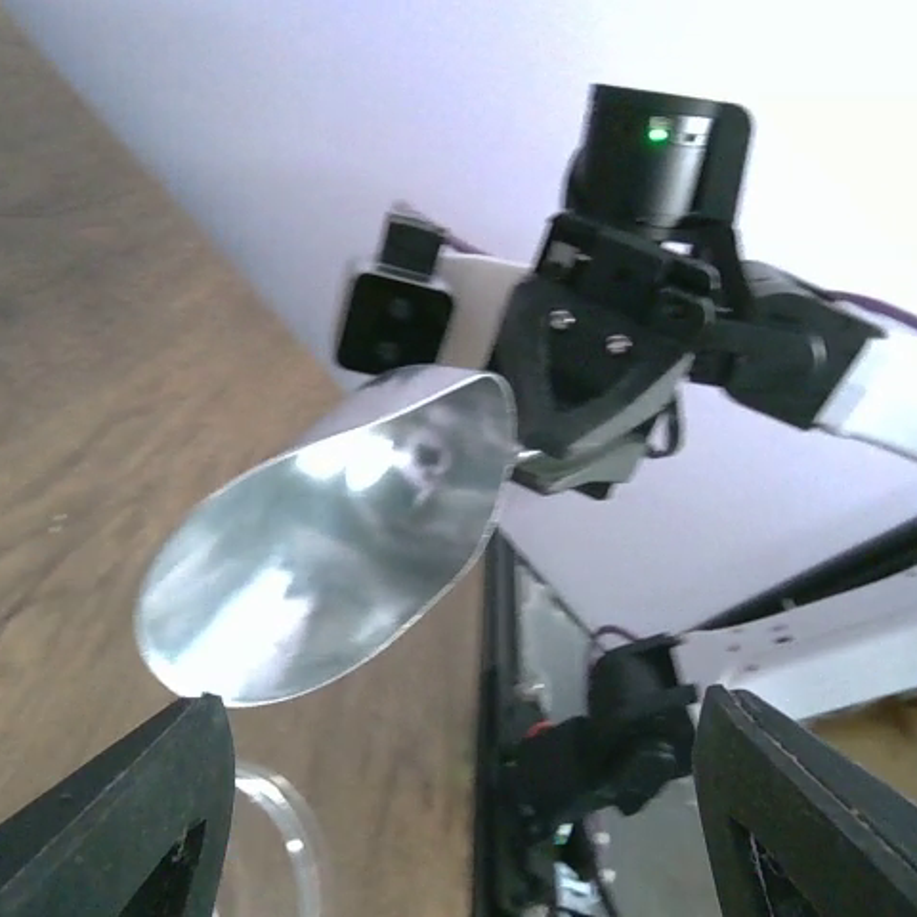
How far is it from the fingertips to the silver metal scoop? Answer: 7.2 centimeters
